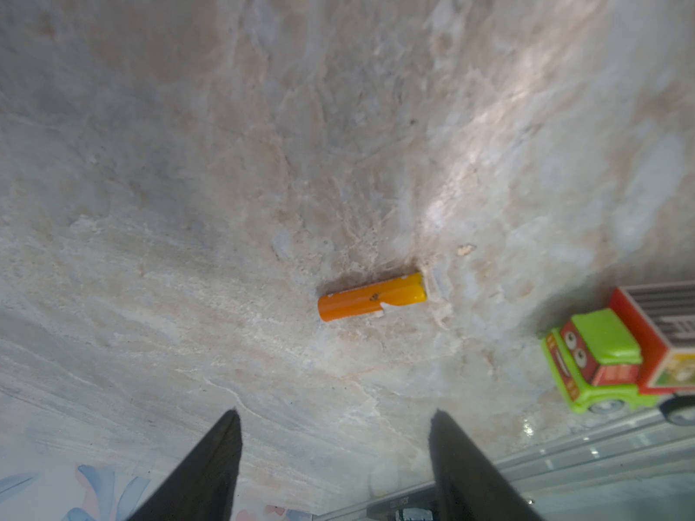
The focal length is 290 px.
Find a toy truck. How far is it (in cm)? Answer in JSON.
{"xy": [677, 344], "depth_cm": 8.6}
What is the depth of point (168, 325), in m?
0.16
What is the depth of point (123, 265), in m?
0.13
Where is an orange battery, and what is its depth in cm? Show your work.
Pixel: (399, 291)
Opposite edges: (318, 309), (423, 286)
Size in pixels = √((423 - 318)² + (309 - 286)²) = 107 px
Actual size ≈ 4.3 cm
Distance = focal length · actual size / size in pixels = 290 · 4.3 / 107 = 11.7 cm
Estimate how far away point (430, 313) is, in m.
0.13
